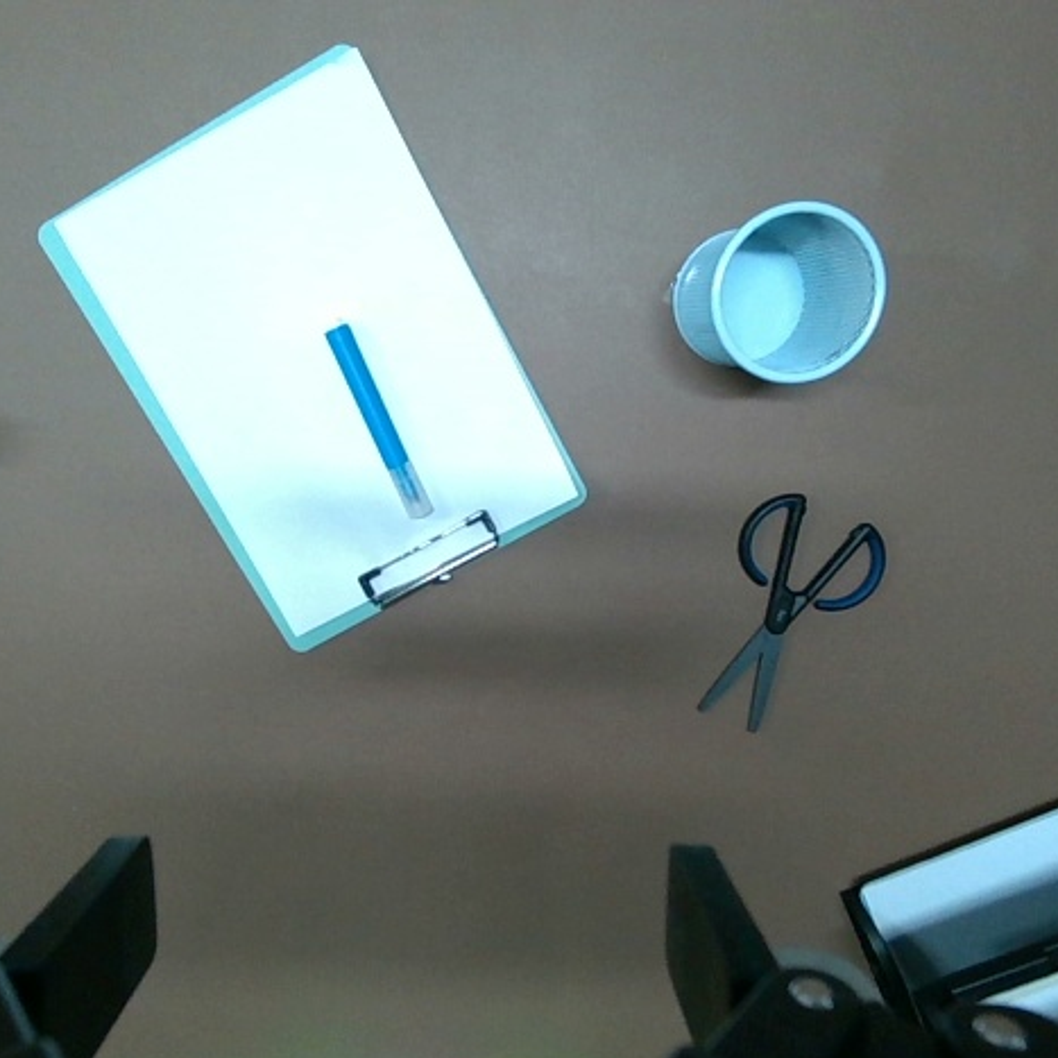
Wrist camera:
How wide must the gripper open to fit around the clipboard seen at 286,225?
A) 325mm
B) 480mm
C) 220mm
C
